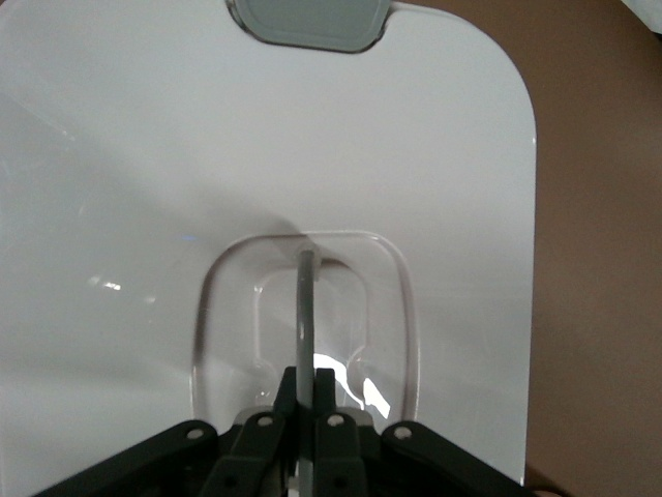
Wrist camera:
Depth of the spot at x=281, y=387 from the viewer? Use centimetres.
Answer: around 14.3 centimetres
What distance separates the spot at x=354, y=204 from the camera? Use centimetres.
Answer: around 17.7 centimetres
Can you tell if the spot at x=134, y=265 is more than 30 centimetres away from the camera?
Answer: no
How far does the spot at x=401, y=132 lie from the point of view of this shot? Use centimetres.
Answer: around 17.5 centimetres
